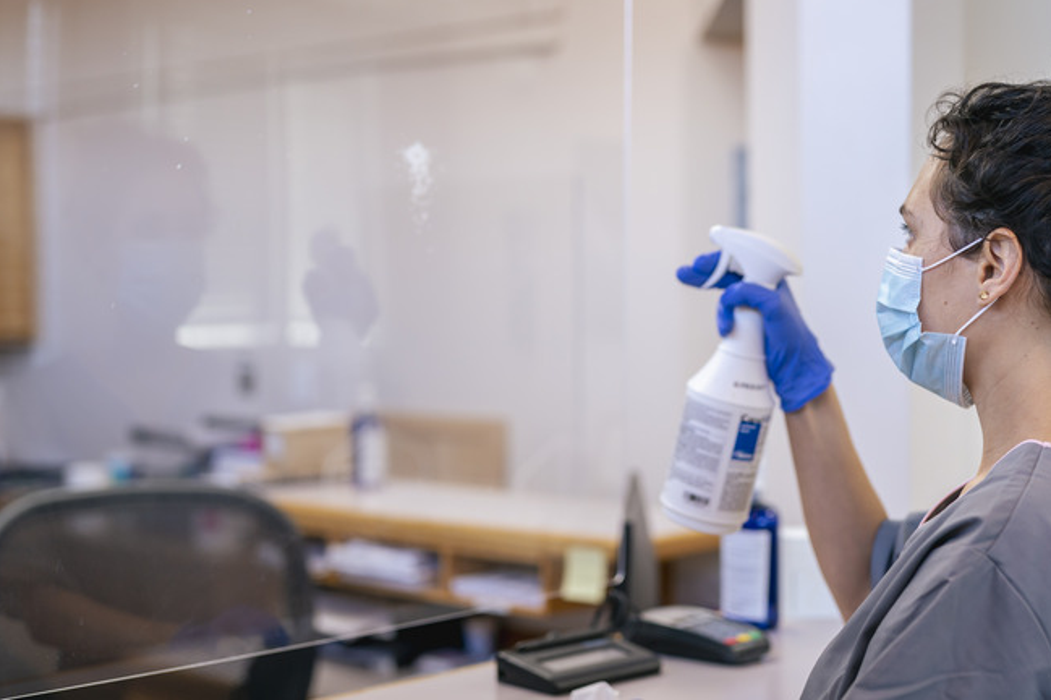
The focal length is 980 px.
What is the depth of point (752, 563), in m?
1.392
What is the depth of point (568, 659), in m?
1.164
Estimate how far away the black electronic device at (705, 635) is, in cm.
125.8
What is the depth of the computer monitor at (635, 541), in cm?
145.6
